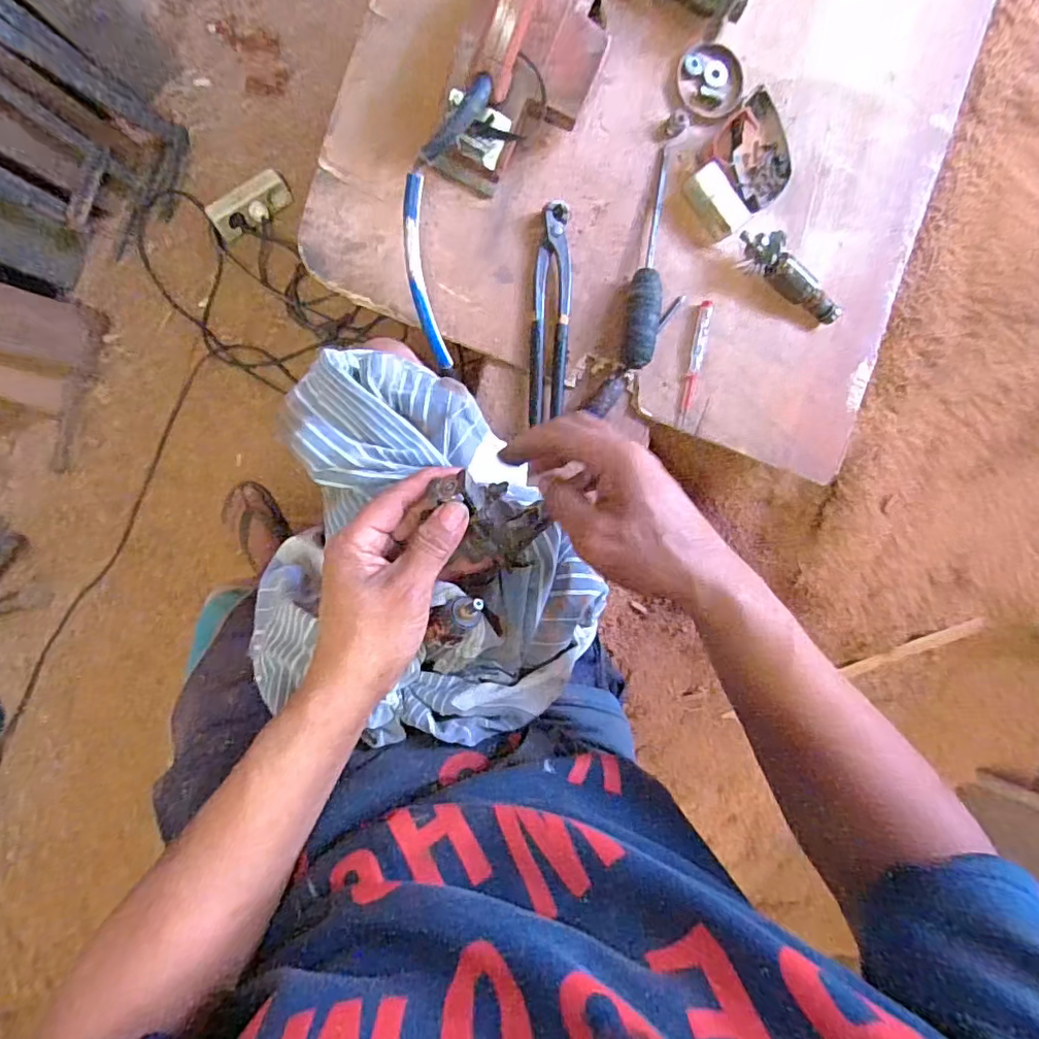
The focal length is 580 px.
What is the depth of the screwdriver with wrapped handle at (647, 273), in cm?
59.6
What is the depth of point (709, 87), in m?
0.598
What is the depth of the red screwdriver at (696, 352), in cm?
62.3
